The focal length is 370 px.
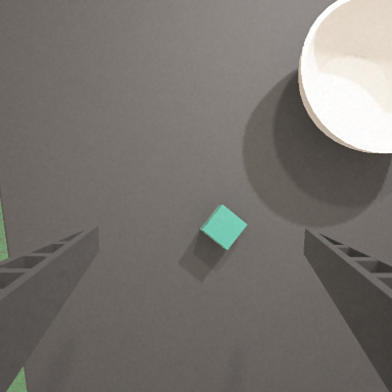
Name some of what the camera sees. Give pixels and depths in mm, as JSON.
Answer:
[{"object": "cube", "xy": [224, 227], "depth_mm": 229}, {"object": "bowl", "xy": [379, 75], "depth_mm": 258}]

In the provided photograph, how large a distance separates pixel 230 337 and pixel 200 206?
0.089 metres

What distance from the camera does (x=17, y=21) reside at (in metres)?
0.249

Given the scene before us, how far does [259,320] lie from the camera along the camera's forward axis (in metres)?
0.248

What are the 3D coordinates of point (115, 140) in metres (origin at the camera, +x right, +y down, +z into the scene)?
(-0.054, -0.037, 0.248)

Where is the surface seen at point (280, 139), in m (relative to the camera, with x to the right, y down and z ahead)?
(0.058, -0.039, 0.256)

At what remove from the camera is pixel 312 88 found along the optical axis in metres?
0.251

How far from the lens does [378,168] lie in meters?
0.259

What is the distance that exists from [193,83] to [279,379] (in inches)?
8.19

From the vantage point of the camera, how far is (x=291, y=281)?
0.821 ft

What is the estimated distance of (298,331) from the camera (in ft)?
0.816

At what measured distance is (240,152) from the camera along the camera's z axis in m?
0.253

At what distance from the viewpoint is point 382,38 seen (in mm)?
249

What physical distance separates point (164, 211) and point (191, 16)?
0.136 meters

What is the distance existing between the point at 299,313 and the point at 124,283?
11.9 centimetres
